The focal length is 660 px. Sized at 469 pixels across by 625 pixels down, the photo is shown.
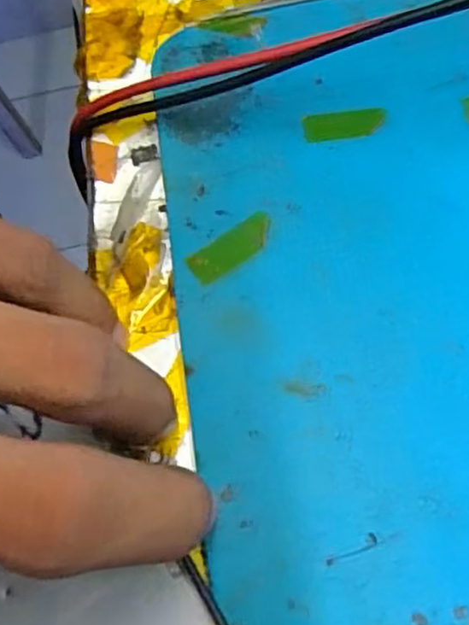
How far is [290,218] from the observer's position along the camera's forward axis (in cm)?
17.2

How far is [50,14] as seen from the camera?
1537 mm

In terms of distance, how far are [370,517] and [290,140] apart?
9.9 centimetres

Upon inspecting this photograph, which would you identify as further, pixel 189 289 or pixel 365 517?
pixel 189 289

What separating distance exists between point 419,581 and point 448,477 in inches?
0.83

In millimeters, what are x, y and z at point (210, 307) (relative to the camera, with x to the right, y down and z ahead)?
(-5, -2, 164)

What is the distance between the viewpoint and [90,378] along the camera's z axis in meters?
0.108

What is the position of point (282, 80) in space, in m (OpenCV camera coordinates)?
(0.014, -0.069, 0.190)

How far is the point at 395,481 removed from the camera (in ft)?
0.474

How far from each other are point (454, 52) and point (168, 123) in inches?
3.40

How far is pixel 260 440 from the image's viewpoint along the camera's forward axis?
0.493 feet

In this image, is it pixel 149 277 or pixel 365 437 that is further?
pixel 149 277

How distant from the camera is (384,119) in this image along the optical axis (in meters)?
0.180

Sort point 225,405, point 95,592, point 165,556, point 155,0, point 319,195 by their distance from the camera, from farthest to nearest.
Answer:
1. point 155,0
2. point 319,195
3. point 225,405
4. point 95,592
5. point 165,556

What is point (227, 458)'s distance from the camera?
14.9 centimetres

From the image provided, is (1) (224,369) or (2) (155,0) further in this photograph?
(2) (155,0)

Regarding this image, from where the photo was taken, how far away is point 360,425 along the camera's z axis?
0.150 meters

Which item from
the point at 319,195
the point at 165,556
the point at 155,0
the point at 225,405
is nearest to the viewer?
the point at 165,556

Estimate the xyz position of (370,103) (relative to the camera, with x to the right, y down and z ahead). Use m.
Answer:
(0.039, -0.060, 0.182)

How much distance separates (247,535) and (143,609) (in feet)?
0.078

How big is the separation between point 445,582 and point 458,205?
3.50 inches

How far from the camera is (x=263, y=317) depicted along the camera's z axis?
6.34 inches

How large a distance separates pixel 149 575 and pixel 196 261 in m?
0.072
